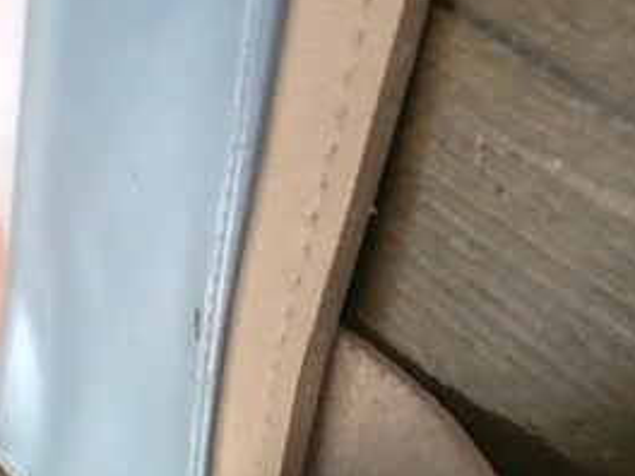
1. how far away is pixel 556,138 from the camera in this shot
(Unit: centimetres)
about 6.3 centimetres
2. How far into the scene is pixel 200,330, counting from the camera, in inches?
about 3.4 inches
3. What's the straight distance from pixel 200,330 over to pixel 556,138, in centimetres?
about 3.9 centimetres
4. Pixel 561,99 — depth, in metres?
about 0.062 metres
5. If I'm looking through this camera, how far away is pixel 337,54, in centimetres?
about 6.9 centimetres
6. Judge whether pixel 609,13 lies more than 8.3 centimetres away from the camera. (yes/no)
no
